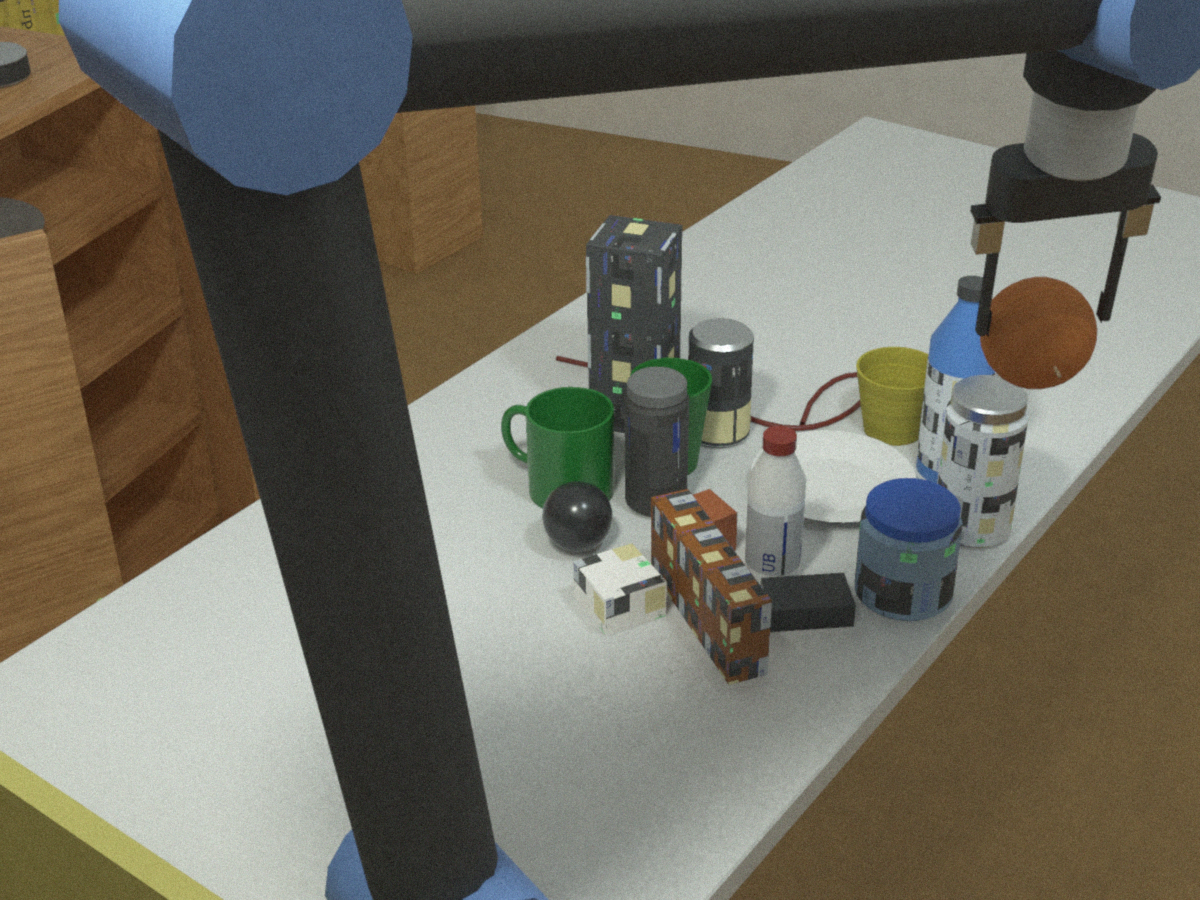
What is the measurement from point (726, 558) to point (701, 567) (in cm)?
2.5

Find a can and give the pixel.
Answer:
(728,378)

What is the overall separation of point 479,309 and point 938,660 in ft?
4.631

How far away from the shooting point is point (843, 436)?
1.669 meters

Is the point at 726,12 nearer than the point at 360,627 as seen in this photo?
Yes

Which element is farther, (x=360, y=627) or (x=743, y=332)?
(x=743, y=332)

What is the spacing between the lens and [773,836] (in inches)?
49.15

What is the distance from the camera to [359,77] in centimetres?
67.7

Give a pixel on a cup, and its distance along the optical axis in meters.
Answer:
(892, 405), 1.643 meters

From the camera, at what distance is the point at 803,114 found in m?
4.075

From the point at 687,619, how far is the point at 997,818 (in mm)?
998

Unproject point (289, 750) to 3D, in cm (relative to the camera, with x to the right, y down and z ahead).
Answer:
(-25.2, 24.4, 131.3)

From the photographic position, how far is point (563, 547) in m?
1.513

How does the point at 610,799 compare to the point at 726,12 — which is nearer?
the point at 726,12

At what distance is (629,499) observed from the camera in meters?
1.577

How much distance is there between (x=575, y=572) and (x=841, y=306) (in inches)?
25.10

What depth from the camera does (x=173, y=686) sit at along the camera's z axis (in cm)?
138.0

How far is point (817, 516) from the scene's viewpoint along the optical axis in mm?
1551

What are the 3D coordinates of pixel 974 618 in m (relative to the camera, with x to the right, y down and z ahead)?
(0.603, 0.271, 2.604)
